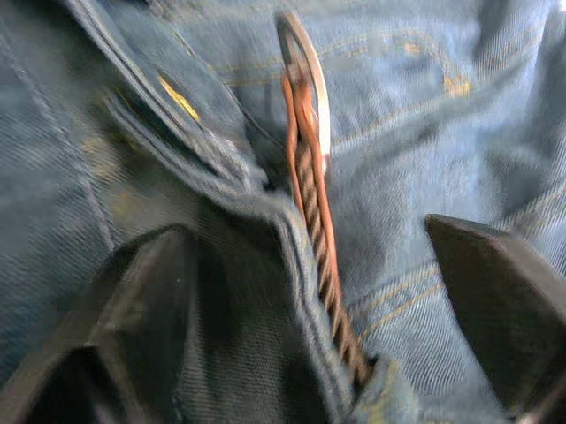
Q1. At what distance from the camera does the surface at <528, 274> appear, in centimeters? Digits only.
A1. 6.4

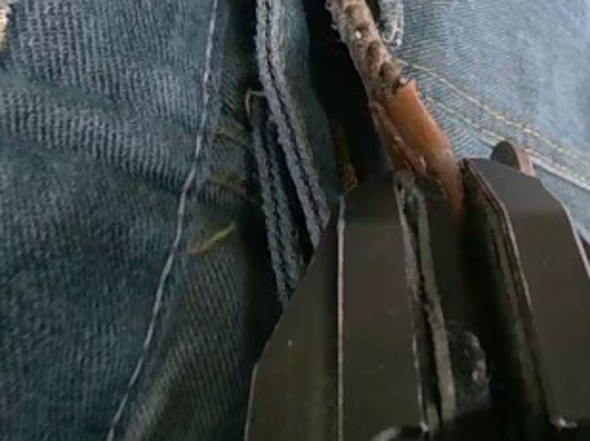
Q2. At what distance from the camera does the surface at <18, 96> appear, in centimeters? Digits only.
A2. 8.6

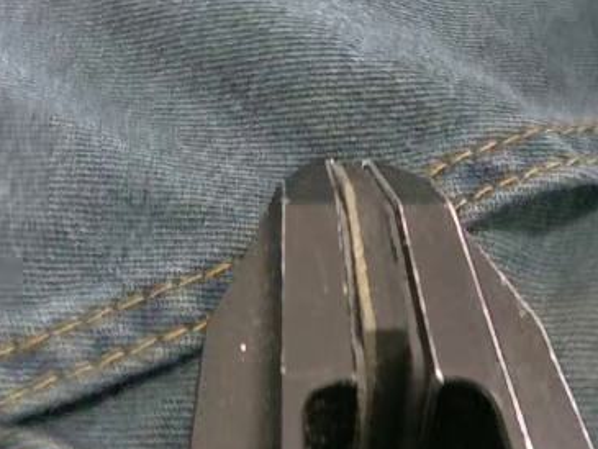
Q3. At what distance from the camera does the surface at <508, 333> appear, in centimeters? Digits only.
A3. 6.1

